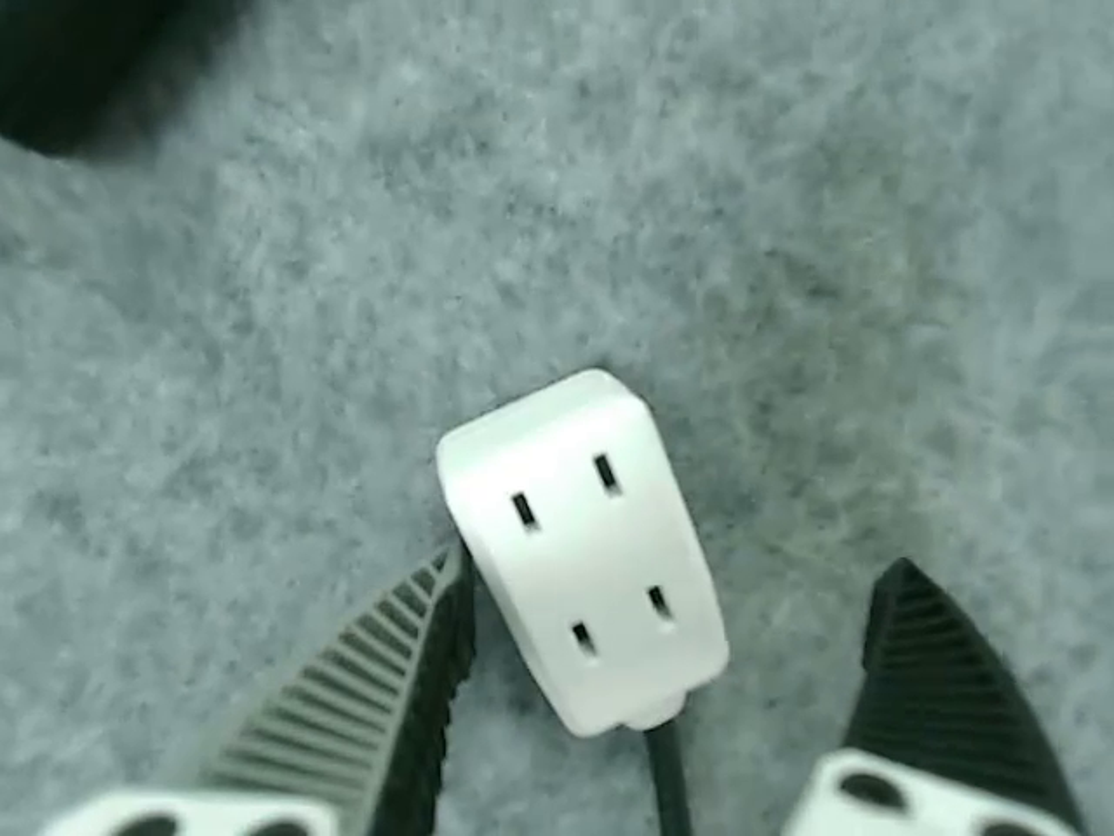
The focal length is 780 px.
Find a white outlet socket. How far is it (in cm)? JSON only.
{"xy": [582, 575], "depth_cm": 10.5}
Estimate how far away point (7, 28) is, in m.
0.087
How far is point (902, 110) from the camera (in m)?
0.132
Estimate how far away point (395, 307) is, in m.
0.120
